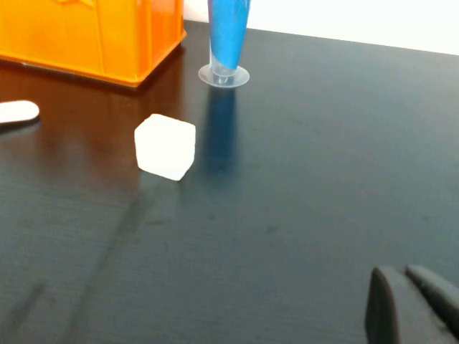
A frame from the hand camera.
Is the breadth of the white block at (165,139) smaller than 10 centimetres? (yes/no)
Yes

